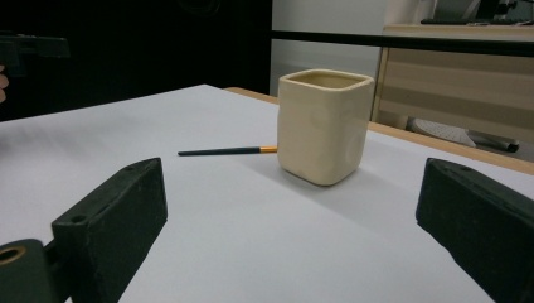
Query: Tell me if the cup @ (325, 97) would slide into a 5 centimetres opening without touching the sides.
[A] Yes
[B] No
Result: B
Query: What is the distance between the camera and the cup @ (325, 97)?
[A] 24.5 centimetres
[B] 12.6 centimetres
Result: A
